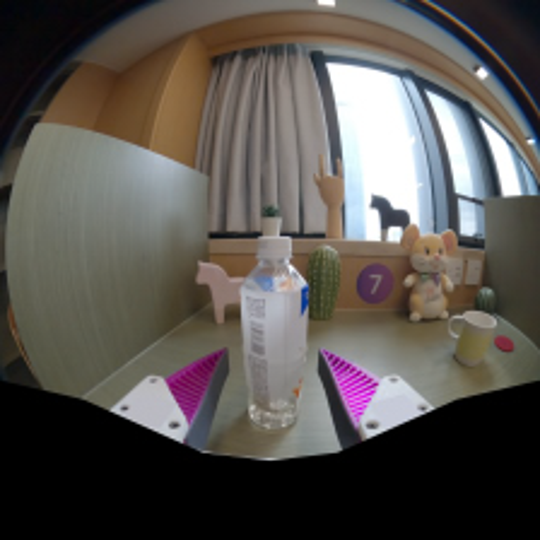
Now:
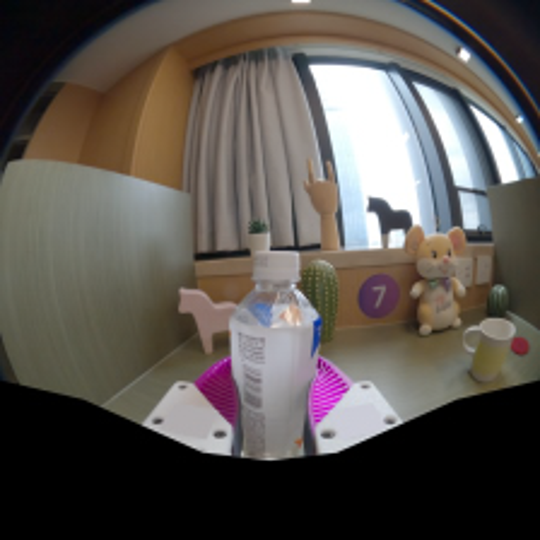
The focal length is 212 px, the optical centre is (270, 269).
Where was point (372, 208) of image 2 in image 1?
[374, 205]
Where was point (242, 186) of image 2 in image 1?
[254, 173]
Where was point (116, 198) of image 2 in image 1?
[148, 173]
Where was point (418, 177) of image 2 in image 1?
[420, 180]
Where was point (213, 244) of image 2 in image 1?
[223, 225]
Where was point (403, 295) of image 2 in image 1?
[397, 284]
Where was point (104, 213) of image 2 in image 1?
[136, 186]
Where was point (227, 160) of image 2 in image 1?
[242, 147]
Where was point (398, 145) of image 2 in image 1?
[405, 149]
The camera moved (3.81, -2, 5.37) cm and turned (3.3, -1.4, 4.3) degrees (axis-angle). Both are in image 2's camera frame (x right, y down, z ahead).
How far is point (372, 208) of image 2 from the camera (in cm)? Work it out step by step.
Match in image 1: (374, 205)
Lens distortion: too large to triangulate
Estimated depth ≈ 53.4 cm
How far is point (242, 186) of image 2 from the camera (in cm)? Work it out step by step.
Match in image 1: (254, 173)
Lens distortion: too large to triangulate
Estimated depth ≈ 78.5 cm
